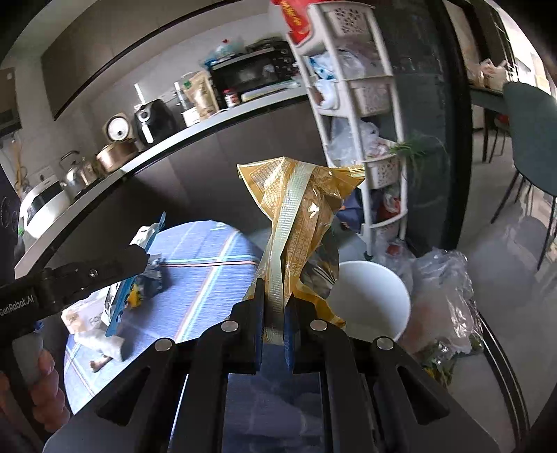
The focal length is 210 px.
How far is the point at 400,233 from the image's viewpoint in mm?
898

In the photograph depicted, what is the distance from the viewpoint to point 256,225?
136.2 centimetres

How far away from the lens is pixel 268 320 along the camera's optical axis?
0.102 m

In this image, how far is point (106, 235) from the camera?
802 mm

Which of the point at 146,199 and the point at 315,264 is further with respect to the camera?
the point at 146,199

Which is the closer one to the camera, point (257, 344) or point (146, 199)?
point (257, 344)

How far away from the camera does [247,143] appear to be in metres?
1.072

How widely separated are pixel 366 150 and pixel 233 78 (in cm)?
98.9

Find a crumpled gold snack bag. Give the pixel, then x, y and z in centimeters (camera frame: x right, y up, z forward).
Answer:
(299, 223), at (1.3, 0.5, 10.2)

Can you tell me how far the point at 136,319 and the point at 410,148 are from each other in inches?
35.62

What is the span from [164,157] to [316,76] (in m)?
0.895

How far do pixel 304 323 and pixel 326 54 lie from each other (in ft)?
2.734

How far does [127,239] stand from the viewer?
95.3 centimetres

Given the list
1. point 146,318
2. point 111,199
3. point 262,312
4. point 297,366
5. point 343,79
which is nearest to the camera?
point 297,366

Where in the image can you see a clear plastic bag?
(442, 300)

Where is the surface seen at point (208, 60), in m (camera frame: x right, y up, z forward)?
(-0.394, 1.068, 0.944)

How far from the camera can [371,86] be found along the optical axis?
517mm

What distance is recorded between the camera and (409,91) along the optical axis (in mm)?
478

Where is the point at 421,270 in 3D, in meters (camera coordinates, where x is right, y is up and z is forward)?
(0.554, -0.135, 0.655)

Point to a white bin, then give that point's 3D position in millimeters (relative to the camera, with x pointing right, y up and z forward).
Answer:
[368,300], at (206, -141, 412)
